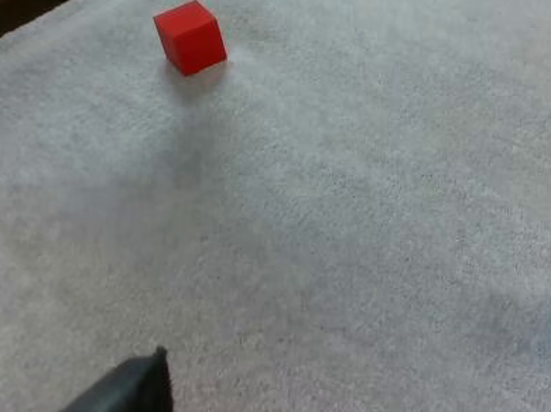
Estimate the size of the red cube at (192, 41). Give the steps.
Real size ≈ 5.1 cm
Endpoints: (179, 8), (204, 68)
Apparent size = √((204 - 179)² + (68 - 8)²) = 65 px
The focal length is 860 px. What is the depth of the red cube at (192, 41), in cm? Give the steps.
Distance = focal length × real size / apparent size = 860 × 5.1 / 65 = 67.5 cm
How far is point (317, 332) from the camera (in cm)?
51.1
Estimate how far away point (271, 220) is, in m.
0.58
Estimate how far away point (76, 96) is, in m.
0.69
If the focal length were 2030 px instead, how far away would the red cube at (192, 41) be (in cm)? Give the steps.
Distance = focal length × real size / apparent size = 2030 × 5.1 / 65 = 159.3 cm
